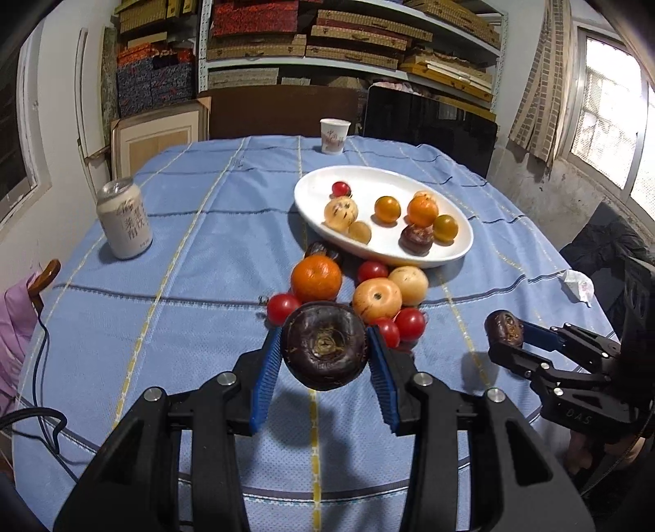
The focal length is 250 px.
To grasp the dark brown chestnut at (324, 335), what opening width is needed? 3.7cm
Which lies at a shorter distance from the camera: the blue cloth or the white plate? the blue cloth
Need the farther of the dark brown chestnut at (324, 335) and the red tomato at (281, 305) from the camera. the red tomato
